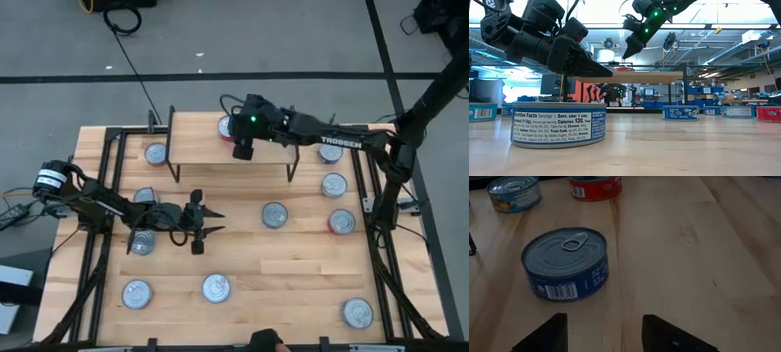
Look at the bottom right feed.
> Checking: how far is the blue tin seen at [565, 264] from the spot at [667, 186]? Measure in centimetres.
26.0 centimetres
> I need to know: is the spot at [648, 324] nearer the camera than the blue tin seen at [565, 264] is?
yes
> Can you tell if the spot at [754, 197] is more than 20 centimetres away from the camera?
yes
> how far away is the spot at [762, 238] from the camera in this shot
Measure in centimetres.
32.8 centimetres
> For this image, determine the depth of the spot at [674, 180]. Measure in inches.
18.7 inches
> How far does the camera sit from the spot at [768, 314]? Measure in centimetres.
24.0 centimetres
